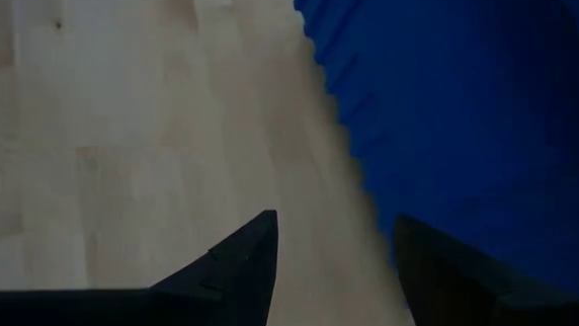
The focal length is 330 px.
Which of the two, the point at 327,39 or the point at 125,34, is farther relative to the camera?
the point at 125,34

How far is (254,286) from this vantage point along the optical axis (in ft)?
0.254

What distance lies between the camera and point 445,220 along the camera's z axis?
7.64 inches

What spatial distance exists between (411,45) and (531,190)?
10.3 cm

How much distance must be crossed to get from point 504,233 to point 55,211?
0.328 meters

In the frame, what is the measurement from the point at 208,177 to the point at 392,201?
0.169m

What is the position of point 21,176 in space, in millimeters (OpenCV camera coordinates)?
(-226, 12, 285)

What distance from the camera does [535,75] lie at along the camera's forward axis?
5.07 inches

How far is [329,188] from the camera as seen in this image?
1.077ft

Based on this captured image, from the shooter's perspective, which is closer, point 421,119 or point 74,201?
point 421,119

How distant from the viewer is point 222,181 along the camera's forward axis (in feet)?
1.025

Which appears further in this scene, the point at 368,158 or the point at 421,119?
the point at 368,158

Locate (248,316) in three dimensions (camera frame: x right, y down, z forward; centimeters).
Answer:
(-0.9, 3.4, 7.3)

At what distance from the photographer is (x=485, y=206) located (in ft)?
0.541

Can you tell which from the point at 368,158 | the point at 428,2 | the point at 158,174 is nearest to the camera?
the point at 428,2

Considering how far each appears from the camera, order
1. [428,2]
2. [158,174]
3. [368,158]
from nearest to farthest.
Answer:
[428,2] → [368,158] → [158,174]

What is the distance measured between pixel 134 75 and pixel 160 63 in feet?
0.093

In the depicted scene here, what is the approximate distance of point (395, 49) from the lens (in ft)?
0.672

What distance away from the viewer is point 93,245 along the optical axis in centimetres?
27.7

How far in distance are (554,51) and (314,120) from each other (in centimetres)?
24.1

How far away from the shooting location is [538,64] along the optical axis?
127mm

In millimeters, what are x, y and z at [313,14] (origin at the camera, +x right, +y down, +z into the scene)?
(21, -132, 292)

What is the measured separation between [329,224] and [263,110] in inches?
5.26
